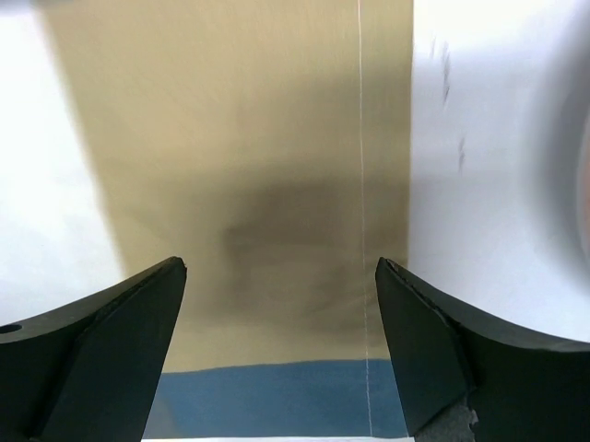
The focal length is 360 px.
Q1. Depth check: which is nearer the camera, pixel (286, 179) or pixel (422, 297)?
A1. Looks like pixel (422, 297).

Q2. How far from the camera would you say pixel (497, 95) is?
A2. 0.153 meters.

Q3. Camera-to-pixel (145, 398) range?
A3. The camera is 0.112 meters from pixel (145, 398).

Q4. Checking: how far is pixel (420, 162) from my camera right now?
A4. It's 0.166 meters away.

